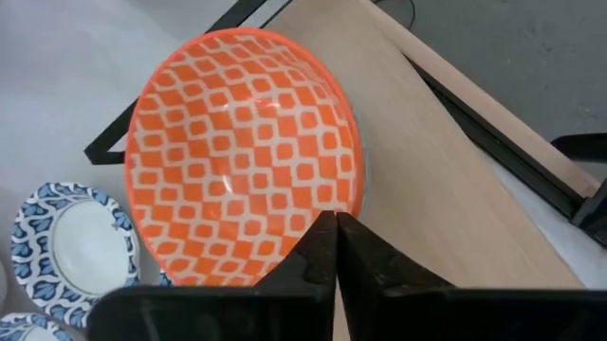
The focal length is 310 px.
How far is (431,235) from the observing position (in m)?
0.193

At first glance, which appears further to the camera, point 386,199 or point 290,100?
point 386,199

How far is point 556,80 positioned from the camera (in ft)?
3.386

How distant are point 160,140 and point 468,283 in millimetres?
198

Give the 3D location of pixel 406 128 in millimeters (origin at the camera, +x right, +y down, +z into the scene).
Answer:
(63, -28, 191)

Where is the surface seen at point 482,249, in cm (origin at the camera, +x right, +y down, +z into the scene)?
(11.0, 4.8, 18.9)

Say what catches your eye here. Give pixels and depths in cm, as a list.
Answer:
- shelf board (446, 189): 19.0 cm

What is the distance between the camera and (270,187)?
0.165 m

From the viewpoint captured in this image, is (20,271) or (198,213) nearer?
(198,213)

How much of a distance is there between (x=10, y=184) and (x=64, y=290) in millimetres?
174

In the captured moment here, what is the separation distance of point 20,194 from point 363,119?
500 millimetres

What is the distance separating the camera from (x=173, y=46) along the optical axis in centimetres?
36.4

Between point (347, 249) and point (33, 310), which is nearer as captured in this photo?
point (347, 249)

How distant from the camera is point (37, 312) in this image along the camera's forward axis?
16.98 inches

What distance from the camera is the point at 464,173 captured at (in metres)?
0.187

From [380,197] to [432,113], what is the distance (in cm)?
6.1

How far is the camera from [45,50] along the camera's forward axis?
0.401 m

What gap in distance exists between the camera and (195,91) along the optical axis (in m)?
0.149
